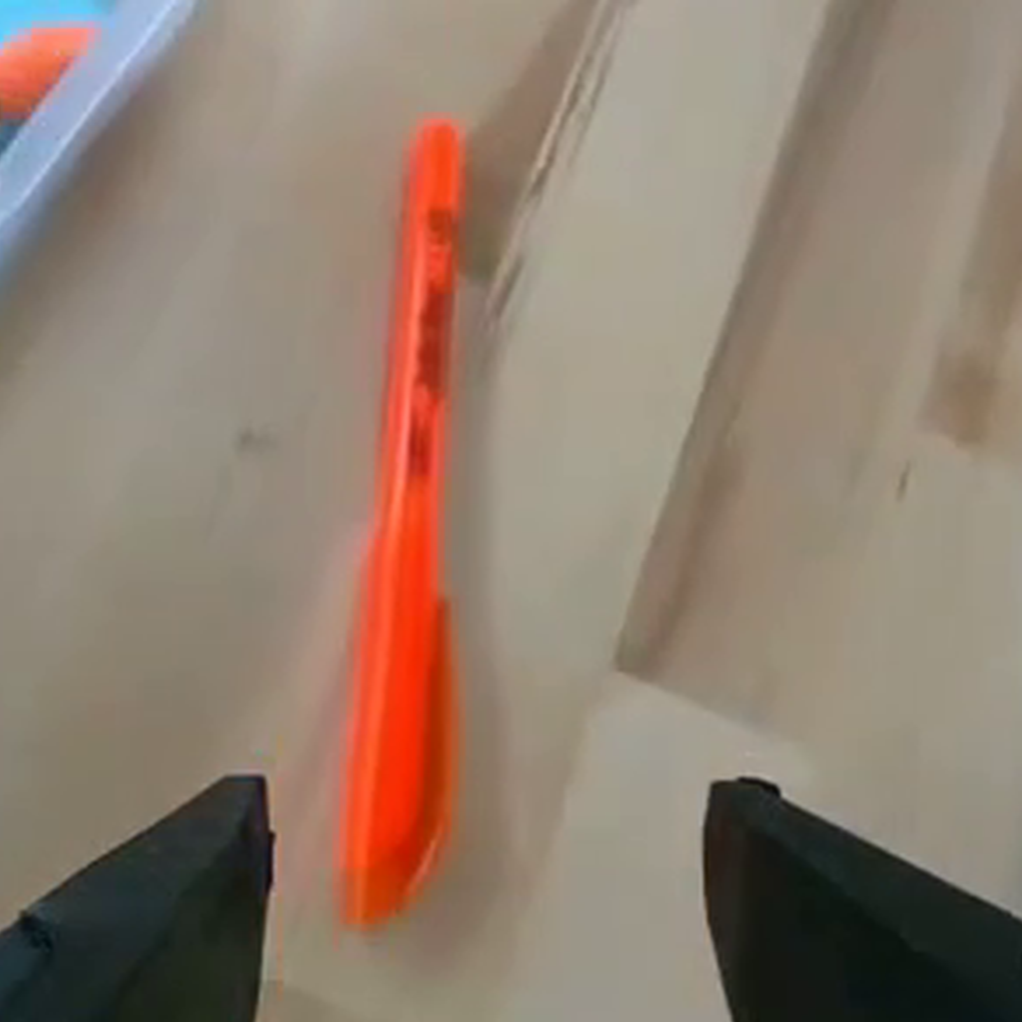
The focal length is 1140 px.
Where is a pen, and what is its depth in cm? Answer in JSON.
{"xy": [404, 526], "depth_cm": 18.6}
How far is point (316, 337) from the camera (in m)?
0.192
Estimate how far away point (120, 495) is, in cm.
18.2
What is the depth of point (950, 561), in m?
0.211
